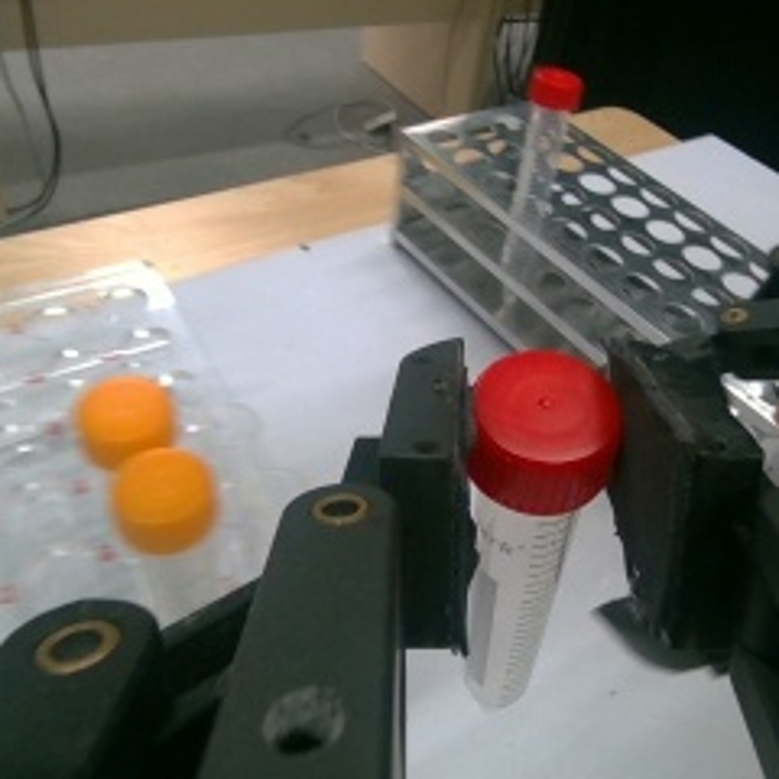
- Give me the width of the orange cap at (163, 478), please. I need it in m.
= 0.020
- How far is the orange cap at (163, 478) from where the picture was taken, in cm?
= 14.6
